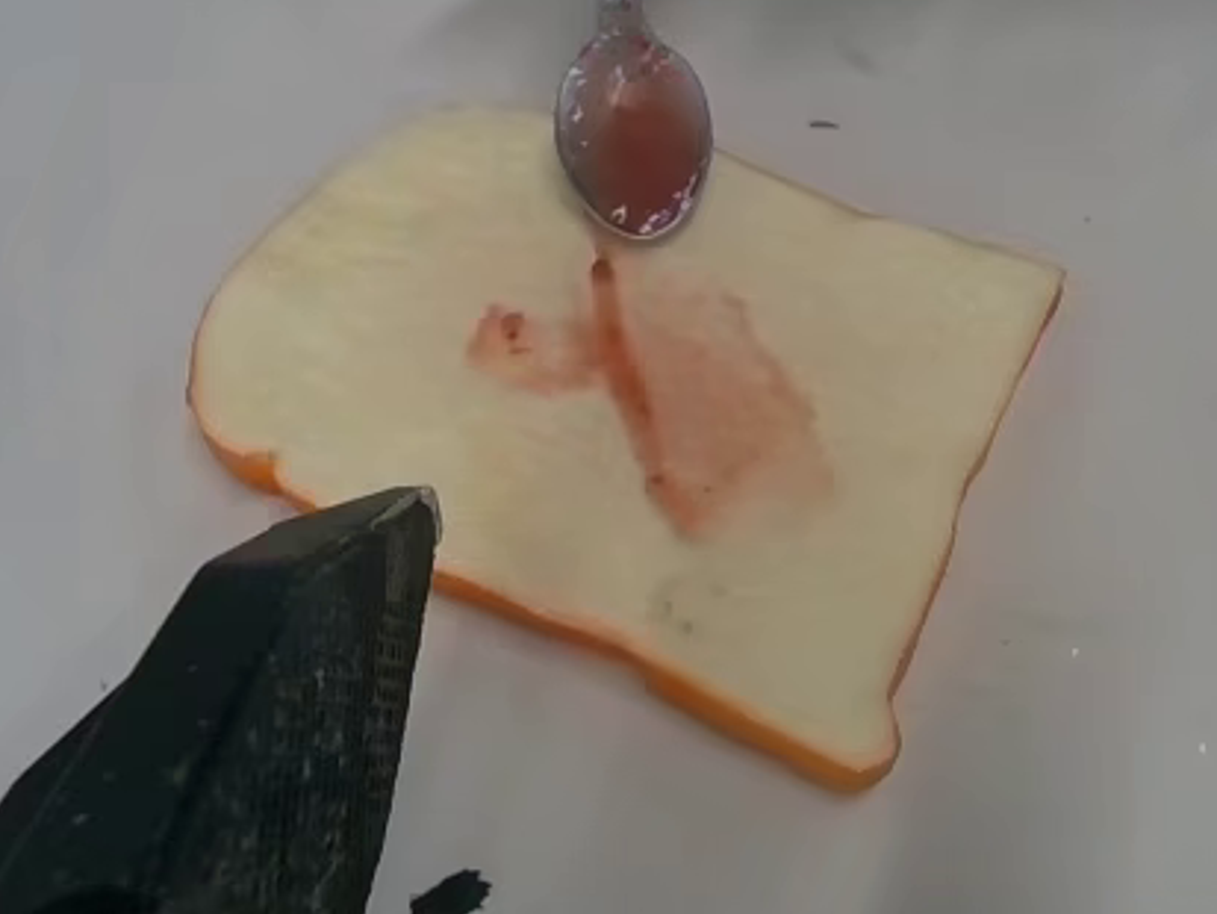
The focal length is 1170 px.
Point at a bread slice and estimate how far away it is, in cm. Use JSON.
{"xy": [702, 443], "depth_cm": 19.3}
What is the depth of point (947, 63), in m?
0.281
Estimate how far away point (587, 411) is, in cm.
19.6
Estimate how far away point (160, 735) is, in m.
0.063
